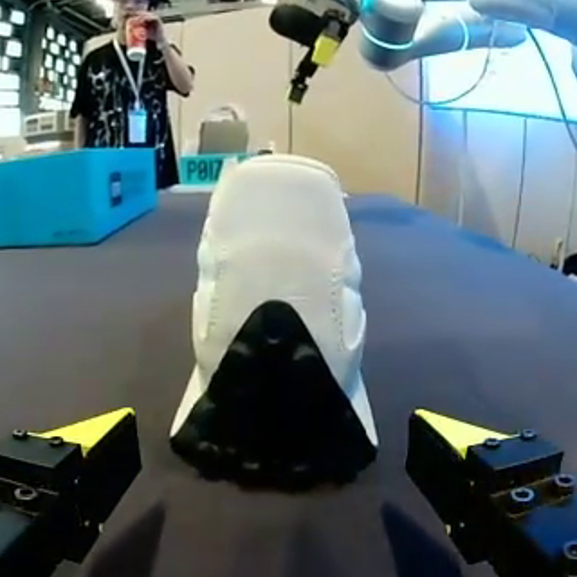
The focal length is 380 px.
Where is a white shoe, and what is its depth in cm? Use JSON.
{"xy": [273, 408], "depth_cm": 12.6}
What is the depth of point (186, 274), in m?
0.395
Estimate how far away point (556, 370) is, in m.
0.205
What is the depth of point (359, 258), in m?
0.457
